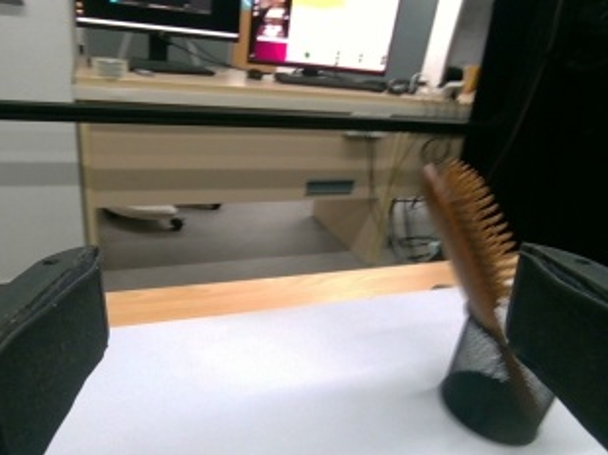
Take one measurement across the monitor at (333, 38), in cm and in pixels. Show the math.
Actual span ≈ 60.4 cm
Endpoints: (250, 38), (391, 38)
Span in the image = 391 − 250 = 141 px
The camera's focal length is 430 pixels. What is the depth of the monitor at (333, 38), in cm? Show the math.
Distance = focal length × actual span / span in the image = 430 × 60.4 / 141 = 184.2 cm
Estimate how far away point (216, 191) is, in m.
1.569
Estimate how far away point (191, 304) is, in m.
0.515
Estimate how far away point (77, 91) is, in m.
1.226
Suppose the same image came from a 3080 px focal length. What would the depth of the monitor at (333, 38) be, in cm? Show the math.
Distance = focal length × actual span / span in the image = 3080 × 60.4 / 141 = 1319.4 cm
